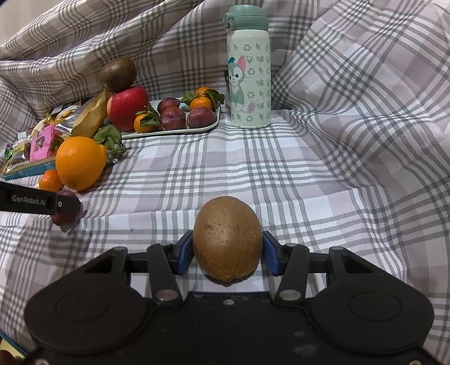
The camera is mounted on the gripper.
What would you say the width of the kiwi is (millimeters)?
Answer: 41
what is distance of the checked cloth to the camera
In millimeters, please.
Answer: 220
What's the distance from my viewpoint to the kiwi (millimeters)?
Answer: 112
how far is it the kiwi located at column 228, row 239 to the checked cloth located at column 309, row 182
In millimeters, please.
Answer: 144
